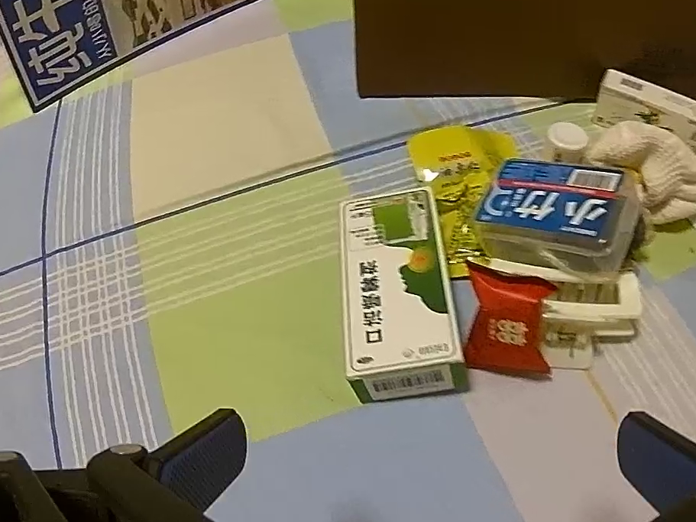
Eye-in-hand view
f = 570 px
- If the white clip at (590, 309) were pushed toward the left edge of the photo, would it get horizontally farther from the yellow sachet at (458, 168)? Return JSON.
- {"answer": "no"}
- If the open brown box at (552, 22) were knocked straight sideways toward the farther of the photo's left and right edges, which edge would it head for, right or left? Return JSON.
- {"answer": "left"}
